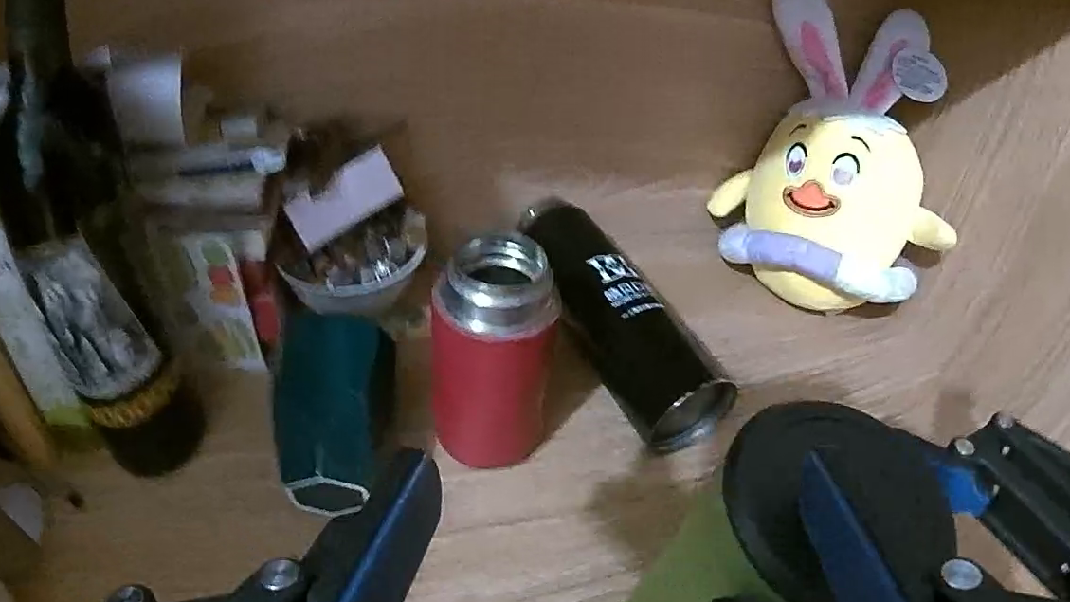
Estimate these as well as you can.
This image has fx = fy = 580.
If y counts upward from the bottom of the image, does max(y of the black flask @ <632, 329>, y of the yellow chick plush) equal the y of the black flask @ <632, 329>?
Answer:
No
Would the yellow chick plush need a longer hook than the red flask @ <490, 374> to pull it in to the camera?
Answer:
Yes
In the camera's image, would moving the yellow chick plush straight to the right head it toward the red flask @ <490, 374>?
Answer:
No
To bring the camera into contact with one of the red flask @ <490, 374> or the yellow chick plush, which needs less travel?
Answer:
The red flask
Which side of the frame should the arm head for if it wants to avoid the yellow chick plush: left or right?
Answer:
Left
If each object's y is its pixel distance from the top edge of the image, which is nearer zero, the red flask @ <490, 374> or the yellow chick plush?
Answer:
The yellow chick plush
